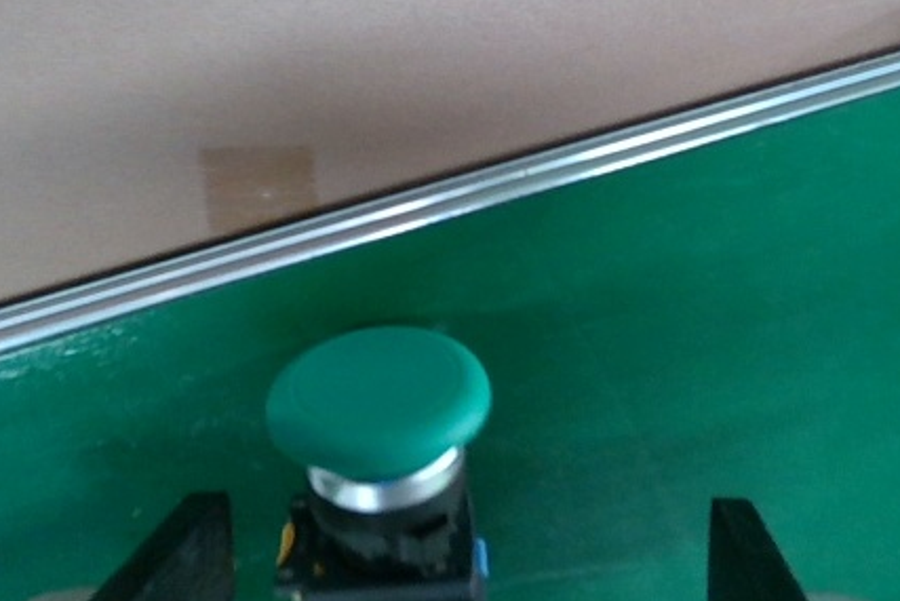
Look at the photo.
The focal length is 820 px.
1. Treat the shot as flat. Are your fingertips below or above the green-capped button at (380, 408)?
below
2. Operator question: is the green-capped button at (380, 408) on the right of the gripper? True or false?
false
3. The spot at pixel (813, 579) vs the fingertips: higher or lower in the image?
lower
